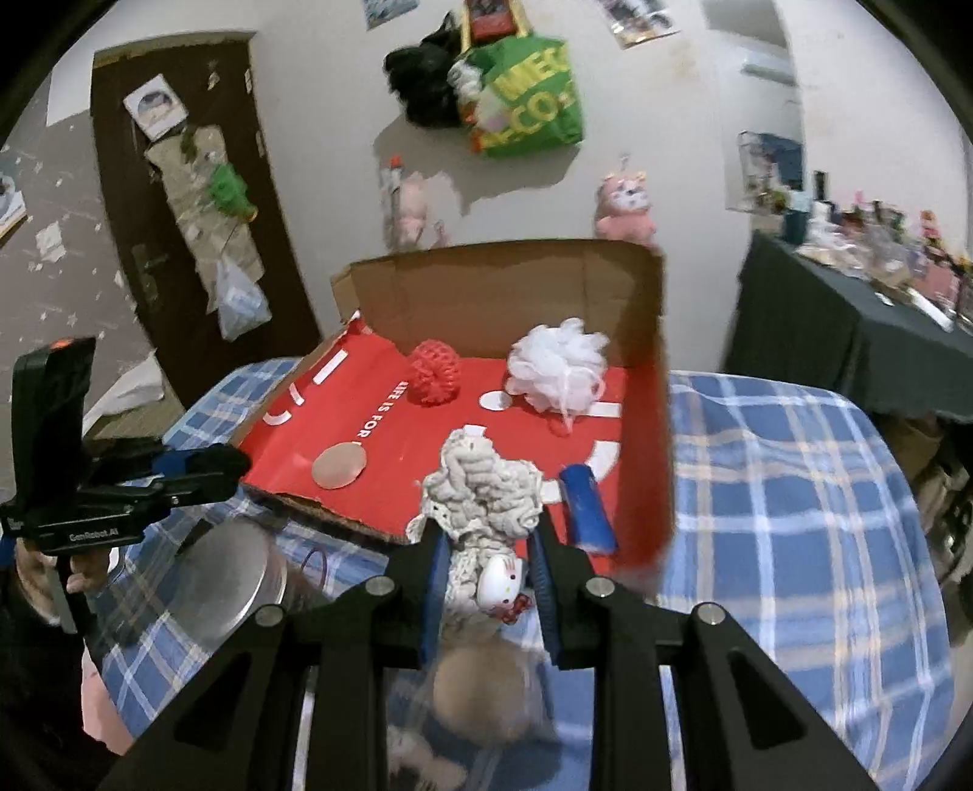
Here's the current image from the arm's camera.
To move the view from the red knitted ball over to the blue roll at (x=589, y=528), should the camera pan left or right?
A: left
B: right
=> B
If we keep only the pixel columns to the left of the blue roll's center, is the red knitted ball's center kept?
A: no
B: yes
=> B
